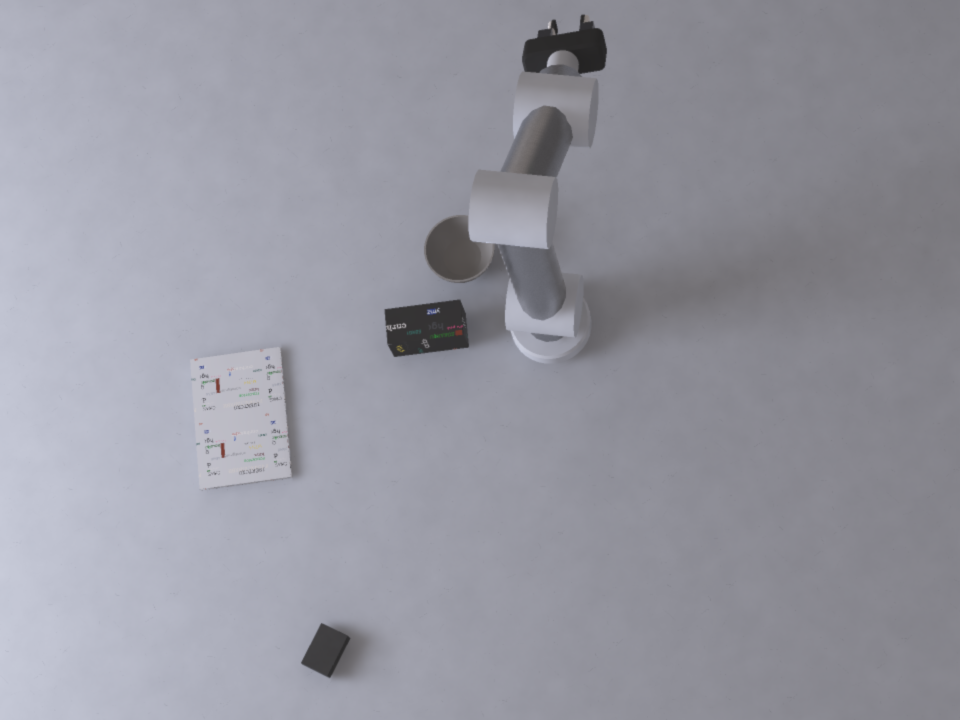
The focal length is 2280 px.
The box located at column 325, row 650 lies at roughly 3.7 m from the camera.
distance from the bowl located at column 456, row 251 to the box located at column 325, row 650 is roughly 0.7 m
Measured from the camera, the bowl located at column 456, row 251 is 3.8 m away.
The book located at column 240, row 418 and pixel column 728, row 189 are 0.9 m apart.
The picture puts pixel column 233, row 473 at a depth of 3.8 m.
